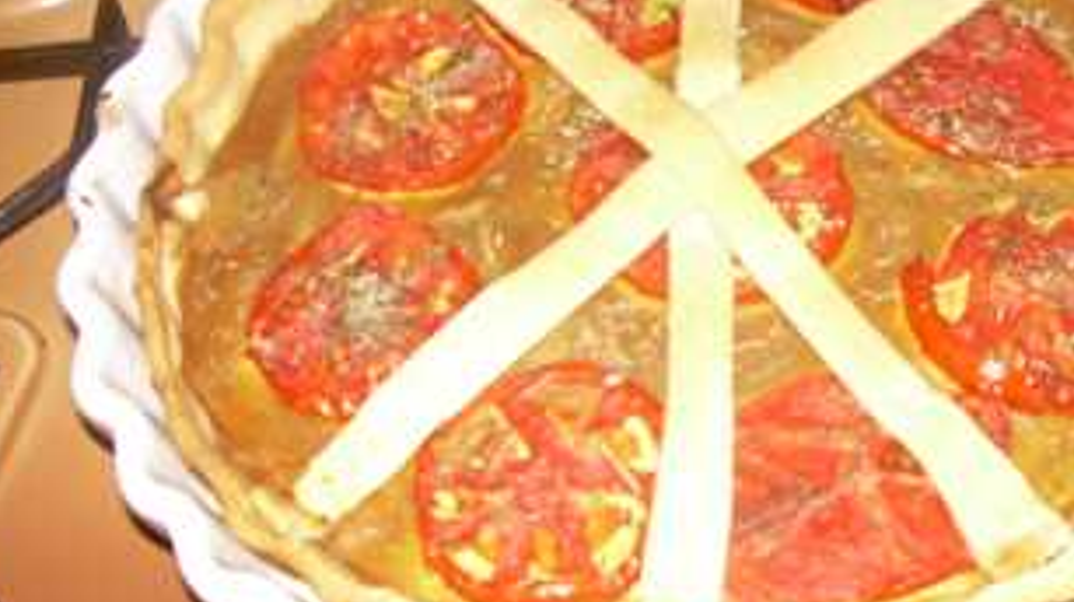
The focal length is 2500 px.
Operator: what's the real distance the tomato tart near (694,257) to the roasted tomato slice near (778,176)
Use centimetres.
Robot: 3.5 centimeters
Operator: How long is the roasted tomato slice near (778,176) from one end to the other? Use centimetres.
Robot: 6.8 centimeters
